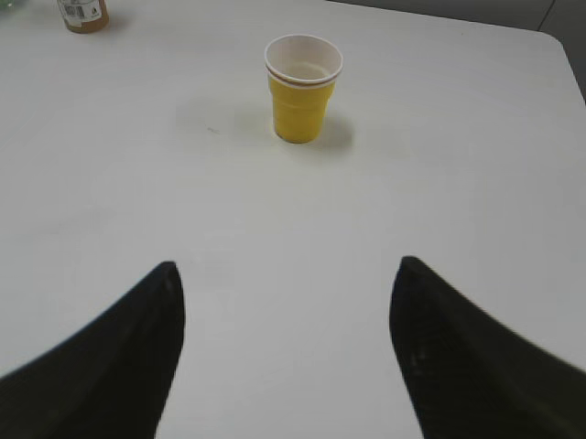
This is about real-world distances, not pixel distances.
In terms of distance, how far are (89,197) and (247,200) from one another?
0.445 ft

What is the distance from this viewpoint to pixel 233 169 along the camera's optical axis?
420 mm

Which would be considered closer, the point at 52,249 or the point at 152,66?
the point at 52,249

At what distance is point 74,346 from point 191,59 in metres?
0.487

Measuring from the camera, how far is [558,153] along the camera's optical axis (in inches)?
18.21

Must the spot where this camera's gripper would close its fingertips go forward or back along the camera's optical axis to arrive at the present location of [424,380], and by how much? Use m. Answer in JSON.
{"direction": "back", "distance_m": 0.022}

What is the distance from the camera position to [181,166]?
418mm

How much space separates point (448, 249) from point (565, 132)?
0.223 m

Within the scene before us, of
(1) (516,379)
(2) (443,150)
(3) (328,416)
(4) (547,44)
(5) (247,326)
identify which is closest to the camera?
(1) (516,379)

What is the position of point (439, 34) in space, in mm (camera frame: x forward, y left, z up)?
(591, -188, 220)

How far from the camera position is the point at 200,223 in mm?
380

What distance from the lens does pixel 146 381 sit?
9.3 cm

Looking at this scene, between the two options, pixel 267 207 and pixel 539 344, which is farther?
pixel 267 207

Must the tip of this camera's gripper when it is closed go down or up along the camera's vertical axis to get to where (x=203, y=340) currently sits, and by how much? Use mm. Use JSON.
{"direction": "down", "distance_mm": 72}

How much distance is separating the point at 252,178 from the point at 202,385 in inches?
7.28

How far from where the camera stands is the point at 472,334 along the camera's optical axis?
3.22 inches

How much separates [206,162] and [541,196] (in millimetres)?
316

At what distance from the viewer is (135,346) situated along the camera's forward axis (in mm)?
87

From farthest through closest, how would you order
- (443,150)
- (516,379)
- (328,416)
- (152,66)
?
(152,66)
(443,150)
(328,416)
(516,379)

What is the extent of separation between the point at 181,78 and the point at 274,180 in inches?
7.06

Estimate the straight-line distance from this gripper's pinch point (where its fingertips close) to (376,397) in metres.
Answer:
0.217

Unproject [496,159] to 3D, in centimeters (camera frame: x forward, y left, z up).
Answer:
(45.1, -20.1, 4.3)

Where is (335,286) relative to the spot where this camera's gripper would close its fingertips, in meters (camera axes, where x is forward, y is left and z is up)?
(0.230, -0.033, -0.040)

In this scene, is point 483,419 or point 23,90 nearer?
point 483,419

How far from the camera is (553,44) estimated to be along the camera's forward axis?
59.2 cm

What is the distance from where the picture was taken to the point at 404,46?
1.864 feet

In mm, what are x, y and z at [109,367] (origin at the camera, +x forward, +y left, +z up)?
(74, 30, -27)
